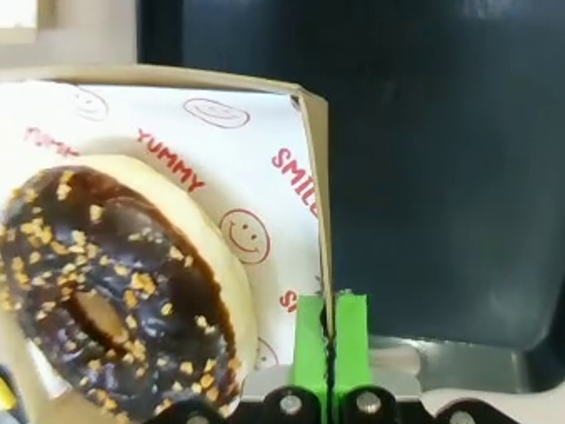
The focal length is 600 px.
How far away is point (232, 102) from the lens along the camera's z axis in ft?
0.459

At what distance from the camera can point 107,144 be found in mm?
153

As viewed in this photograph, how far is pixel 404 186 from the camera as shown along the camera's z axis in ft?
1.164

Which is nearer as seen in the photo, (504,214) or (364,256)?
(504,214)

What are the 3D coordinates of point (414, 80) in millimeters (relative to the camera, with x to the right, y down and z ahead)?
(73, -72, 325)

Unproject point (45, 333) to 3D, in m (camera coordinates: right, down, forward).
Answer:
(-0.071, 0.037, 0.170)

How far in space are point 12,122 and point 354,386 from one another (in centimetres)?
11.5

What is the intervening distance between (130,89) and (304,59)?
20.3cm

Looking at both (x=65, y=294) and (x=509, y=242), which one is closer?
(x=65, y=294)

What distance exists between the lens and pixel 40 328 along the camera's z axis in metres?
0.170

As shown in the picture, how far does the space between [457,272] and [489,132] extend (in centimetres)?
9.5

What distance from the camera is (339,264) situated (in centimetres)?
38.9

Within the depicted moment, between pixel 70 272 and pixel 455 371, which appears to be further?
pixel 455 371

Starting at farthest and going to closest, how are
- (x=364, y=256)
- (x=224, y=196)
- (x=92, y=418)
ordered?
1. (x=364, y=256)
2. (x=92, y=418)
3. (x=224, y=196)

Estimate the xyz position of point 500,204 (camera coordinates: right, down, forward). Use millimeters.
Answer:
(130, -3, 346)

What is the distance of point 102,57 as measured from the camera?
0.368m

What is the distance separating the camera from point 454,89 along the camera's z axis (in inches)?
12.68

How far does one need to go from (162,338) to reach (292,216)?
0.155 ft

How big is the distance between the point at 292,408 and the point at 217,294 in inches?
1.78

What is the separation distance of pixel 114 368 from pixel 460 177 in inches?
9.58

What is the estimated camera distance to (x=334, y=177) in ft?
1.187

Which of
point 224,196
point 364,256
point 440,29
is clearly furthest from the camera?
point 364,256

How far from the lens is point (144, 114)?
0.482 ft
